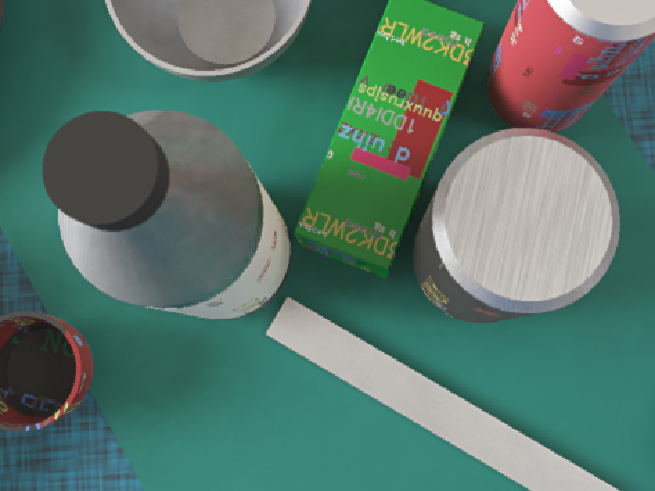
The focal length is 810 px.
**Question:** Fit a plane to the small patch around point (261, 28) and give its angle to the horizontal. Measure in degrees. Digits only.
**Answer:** 0

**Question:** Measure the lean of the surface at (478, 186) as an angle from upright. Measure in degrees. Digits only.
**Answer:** 90

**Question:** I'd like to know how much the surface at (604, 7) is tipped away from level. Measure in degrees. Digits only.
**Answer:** 0

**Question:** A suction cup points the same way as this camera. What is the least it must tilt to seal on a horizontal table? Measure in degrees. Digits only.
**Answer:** 8

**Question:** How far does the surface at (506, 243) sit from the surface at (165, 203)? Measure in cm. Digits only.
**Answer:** 11.7

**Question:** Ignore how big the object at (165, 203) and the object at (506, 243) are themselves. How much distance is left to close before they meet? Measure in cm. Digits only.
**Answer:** 5.9

